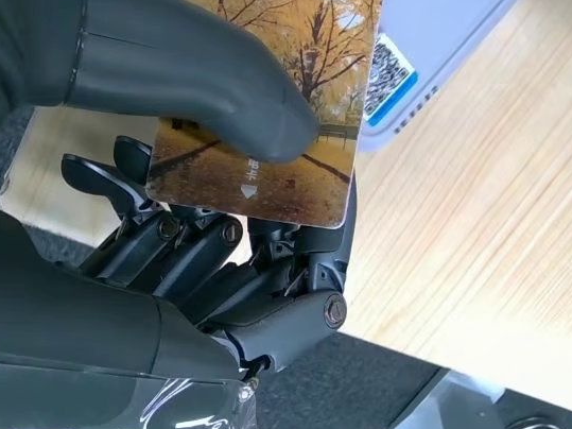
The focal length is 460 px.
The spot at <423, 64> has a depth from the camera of 6.9 inches.
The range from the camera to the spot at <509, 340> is 10.3 inches.
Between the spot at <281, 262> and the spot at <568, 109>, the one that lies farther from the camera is the spot at <568, 109>.
